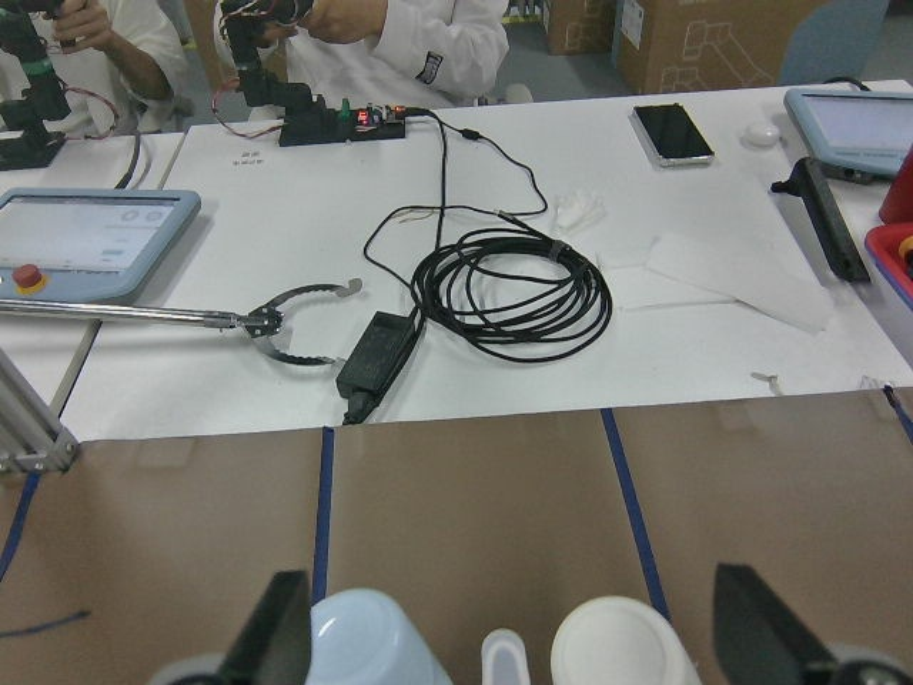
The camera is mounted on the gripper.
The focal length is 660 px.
<question>which direction should the robot hand go, and how much, to face the white IKEA cup at (616,641) straight on
Roughly is fine.</question>
<answer>Right: 6 cm, down: 9 cm</answer>
<question>Quick check: fingertips to the white IKEA cup at (616,641), along the approach axis, how far? Roughly is fine.</question>
<answer>Roughly 13 cm</answer>
